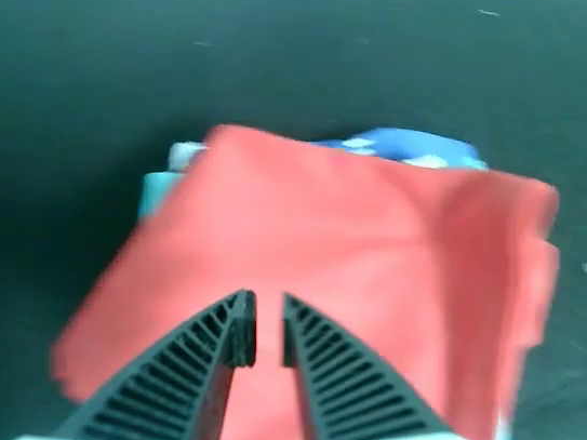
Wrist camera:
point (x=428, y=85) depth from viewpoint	342 millimetres
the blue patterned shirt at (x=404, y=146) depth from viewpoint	302 millimetres
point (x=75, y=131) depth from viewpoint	294 millimetres
